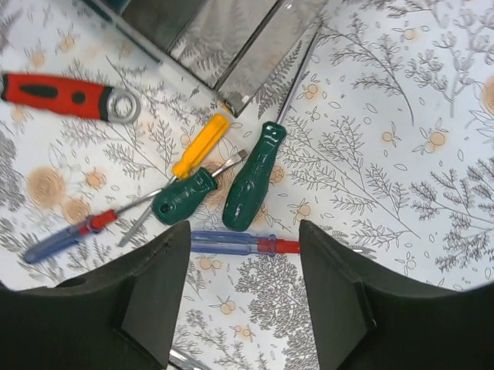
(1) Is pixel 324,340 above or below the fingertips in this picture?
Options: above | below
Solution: below
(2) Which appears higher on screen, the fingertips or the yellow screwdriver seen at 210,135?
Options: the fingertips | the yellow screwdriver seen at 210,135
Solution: the yellow screwdriver seen at 210,135
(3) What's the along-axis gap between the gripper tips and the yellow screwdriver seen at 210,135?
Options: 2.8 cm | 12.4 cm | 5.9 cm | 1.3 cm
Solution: 12.4 cm
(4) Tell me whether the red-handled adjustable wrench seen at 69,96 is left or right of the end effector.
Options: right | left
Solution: left
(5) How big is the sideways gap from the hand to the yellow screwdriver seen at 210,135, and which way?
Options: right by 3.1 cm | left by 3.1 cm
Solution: left by 3.1 cm
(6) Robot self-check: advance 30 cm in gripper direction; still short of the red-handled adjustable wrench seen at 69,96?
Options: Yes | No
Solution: No
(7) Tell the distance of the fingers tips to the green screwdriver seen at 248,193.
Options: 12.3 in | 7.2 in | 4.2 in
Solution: 4.2 in
